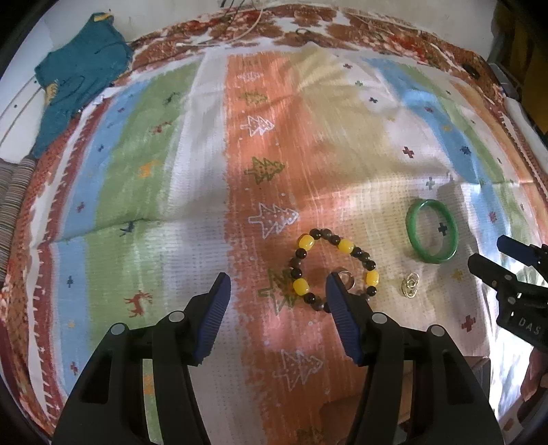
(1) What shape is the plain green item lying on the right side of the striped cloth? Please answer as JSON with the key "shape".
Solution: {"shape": "ring"}
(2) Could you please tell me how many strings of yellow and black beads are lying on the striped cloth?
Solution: There is one string of yellow and black beads.
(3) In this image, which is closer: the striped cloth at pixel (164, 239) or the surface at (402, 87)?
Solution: the striped cloth at pixel (164, 239)
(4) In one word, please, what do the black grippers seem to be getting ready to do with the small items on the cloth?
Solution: Grasping
